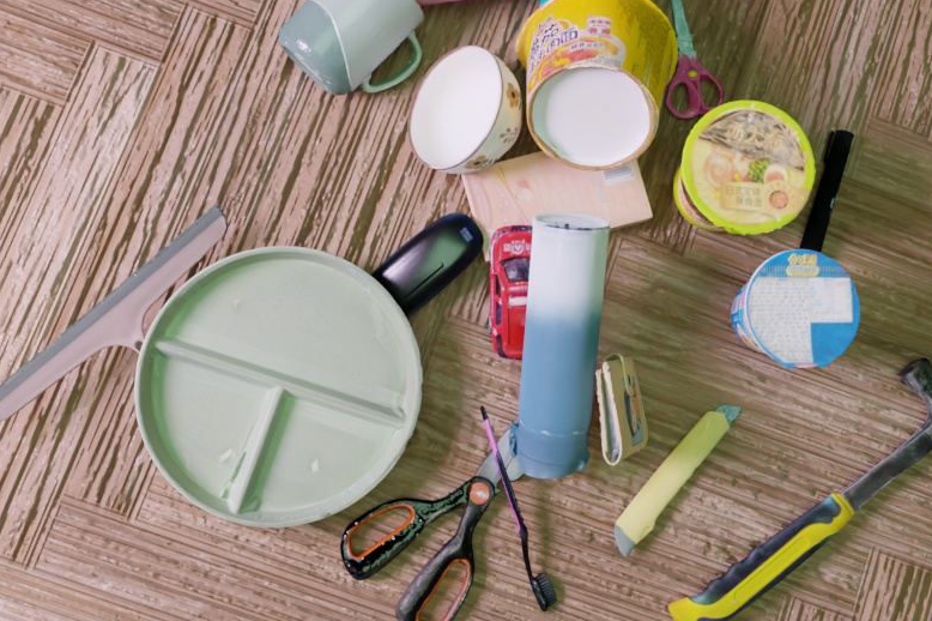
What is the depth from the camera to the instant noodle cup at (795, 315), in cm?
95.5
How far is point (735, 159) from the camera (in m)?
0.905
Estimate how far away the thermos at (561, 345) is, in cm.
91.2
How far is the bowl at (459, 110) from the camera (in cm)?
96.6
